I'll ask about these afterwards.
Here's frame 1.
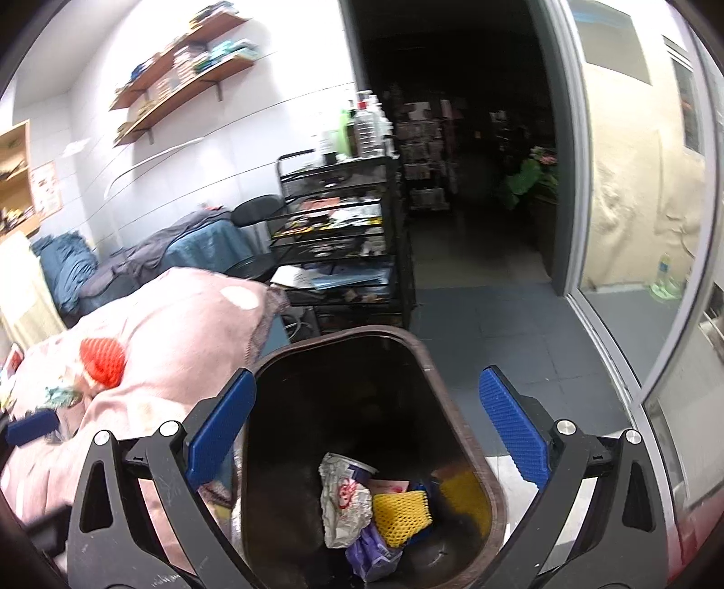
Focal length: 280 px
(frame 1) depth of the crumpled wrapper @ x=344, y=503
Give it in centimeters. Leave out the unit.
29.7
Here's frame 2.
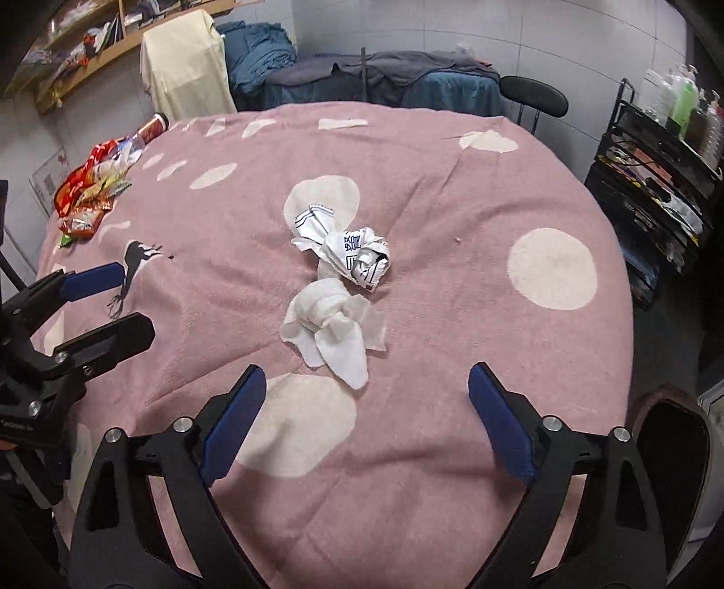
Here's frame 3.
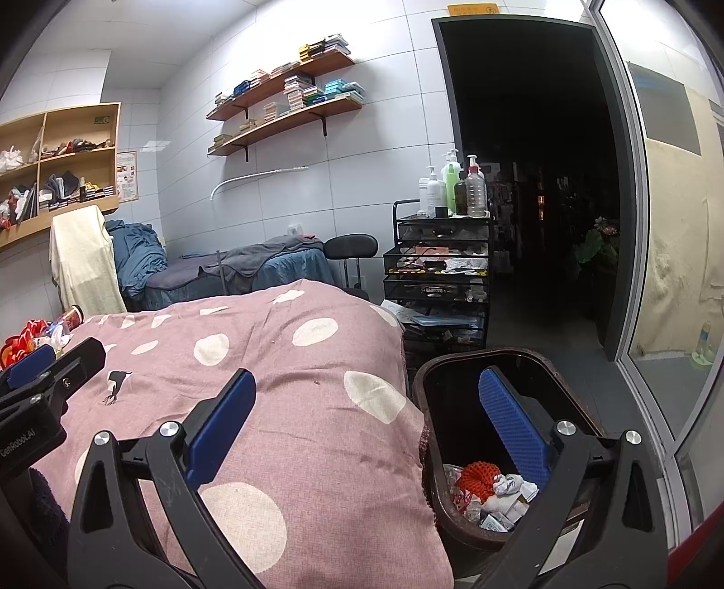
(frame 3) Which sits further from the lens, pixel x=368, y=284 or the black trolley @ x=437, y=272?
pixel x=368, y=284
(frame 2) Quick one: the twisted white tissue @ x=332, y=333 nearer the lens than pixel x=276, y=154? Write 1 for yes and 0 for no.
1
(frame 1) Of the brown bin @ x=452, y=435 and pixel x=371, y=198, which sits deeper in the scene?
pixel x=371, y=198
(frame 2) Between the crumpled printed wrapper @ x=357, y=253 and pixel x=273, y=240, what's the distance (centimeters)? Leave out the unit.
7.9
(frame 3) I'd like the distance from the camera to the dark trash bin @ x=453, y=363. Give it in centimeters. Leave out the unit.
40.3
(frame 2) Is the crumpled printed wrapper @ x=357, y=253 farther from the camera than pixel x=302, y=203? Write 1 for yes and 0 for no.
0
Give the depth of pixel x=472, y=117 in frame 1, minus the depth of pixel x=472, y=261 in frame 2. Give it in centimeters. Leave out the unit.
228.4
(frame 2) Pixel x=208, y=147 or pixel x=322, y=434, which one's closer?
pixel x=322, y=434
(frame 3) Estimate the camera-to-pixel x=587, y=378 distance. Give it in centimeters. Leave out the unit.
111.7
